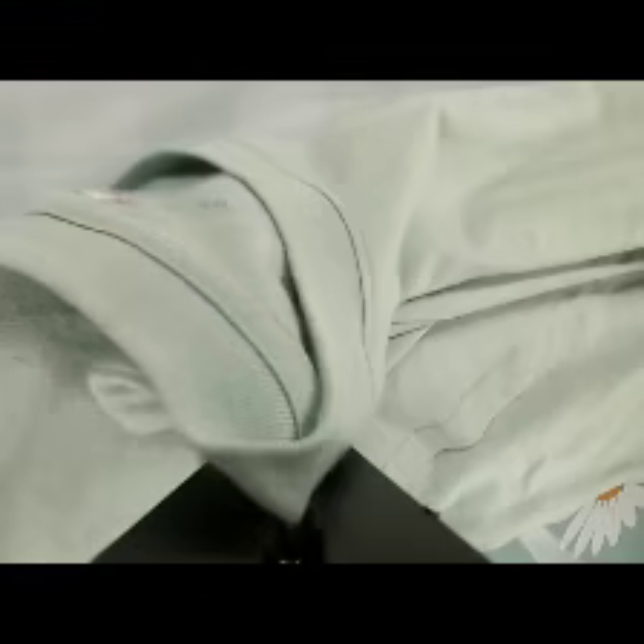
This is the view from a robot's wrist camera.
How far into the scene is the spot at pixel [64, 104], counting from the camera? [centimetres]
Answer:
23.9 centimetres
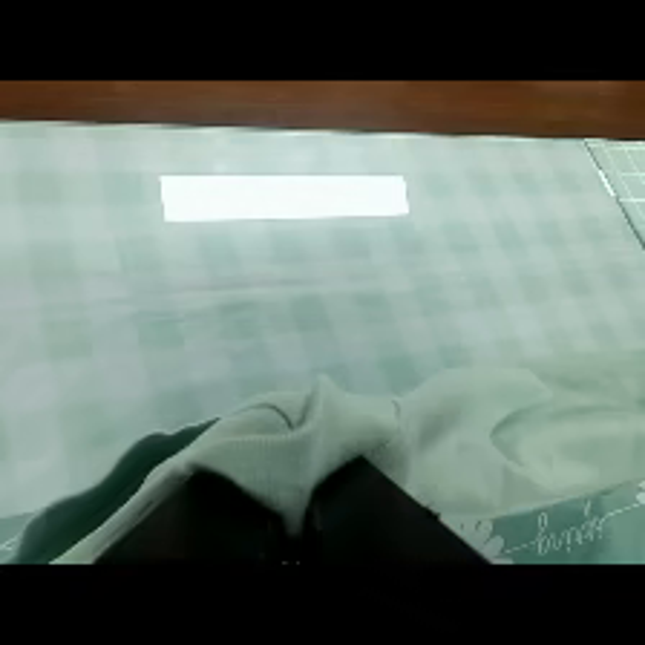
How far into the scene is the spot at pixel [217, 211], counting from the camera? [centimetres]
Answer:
70.3 centimetres
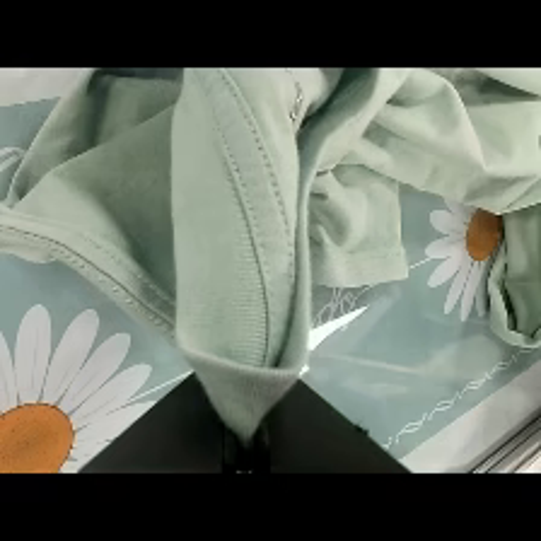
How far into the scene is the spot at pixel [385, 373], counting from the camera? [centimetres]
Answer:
37.2 centimetres
